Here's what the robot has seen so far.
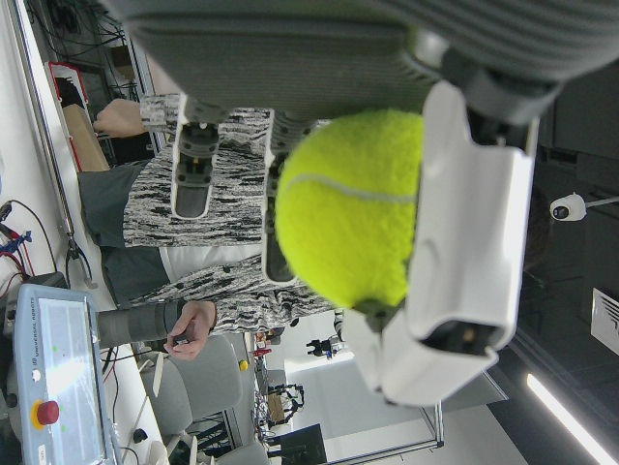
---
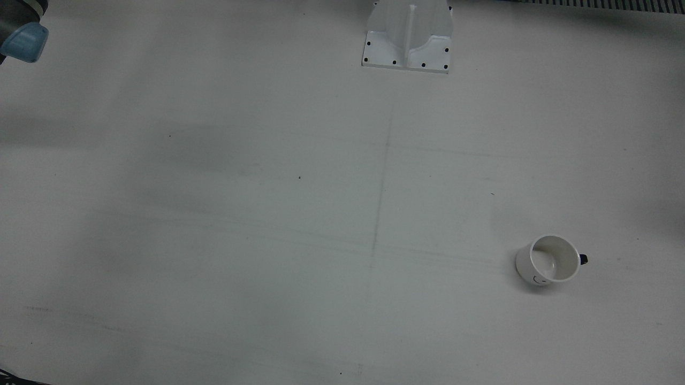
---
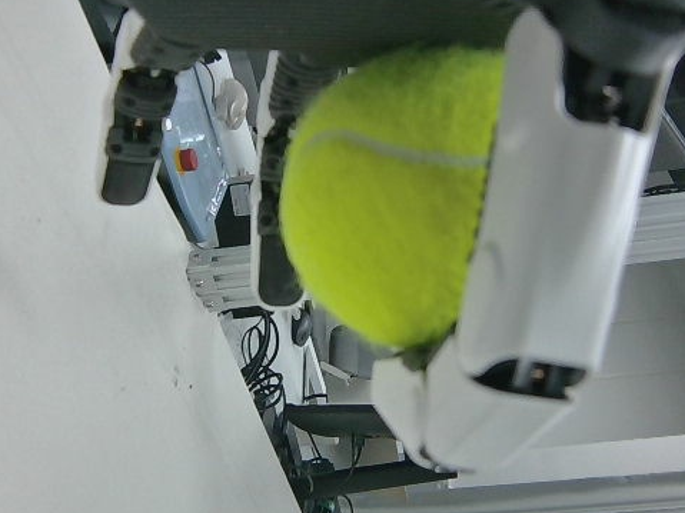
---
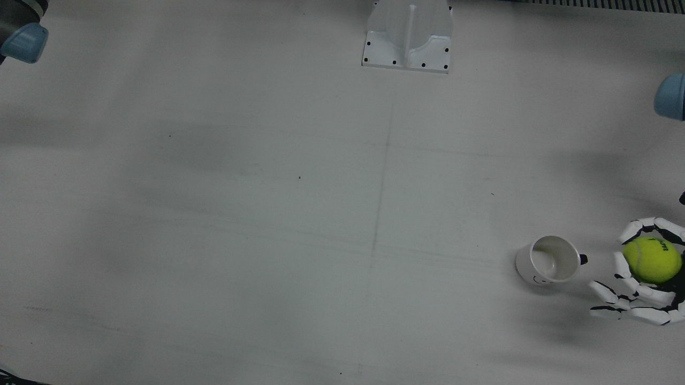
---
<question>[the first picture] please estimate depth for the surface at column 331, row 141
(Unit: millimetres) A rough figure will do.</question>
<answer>Depth: 100mm.</answer>
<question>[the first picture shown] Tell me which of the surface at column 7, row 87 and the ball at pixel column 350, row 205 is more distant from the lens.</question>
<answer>Probably the surface at column 7, row 87.</answer>
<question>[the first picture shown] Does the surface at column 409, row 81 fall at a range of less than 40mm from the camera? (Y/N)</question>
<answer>N.</answer>
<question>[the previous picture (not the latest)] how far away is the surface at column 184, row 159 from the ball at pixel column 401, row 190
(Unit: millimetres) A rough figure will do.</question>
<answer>I get 720mm.</answer>
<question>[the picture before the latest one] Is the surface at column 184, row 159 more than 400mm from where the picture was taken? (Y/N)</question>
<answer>Y.</answer>
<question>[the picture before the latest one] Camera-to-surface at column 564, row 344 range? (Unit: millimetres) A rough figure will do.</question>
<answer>The surface at column 564, row 344 sits about 81mm away.</answer>
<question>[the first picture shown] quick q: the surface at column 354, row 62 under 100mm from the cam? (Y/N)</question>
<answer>Y.</answer>
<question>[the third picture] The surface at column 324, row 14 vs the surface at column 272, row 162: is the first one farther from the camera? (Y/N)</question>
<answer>N.</answer>
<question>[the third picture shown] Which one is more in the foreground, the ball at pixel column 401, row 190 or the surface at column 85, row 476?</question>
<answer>The ball at pixel column 401, row 190, I think.</answer>
